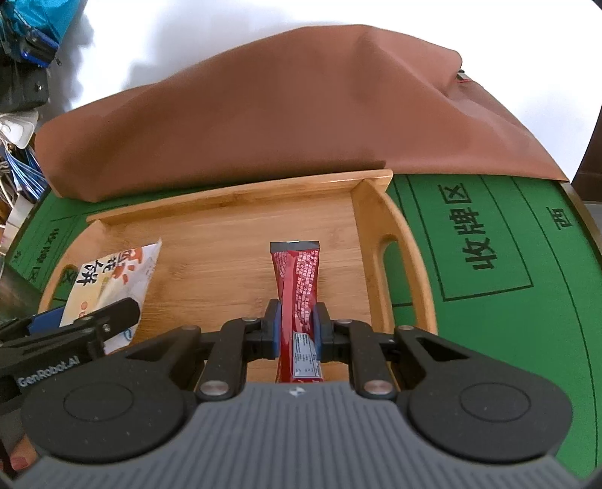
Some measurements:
viewer distance to the green table mat at (508, 301): 183 mm
the point at (387, 19) depth from viewpoint: 518 mm
the tray at (233, 241) distance from lens: 254 mm
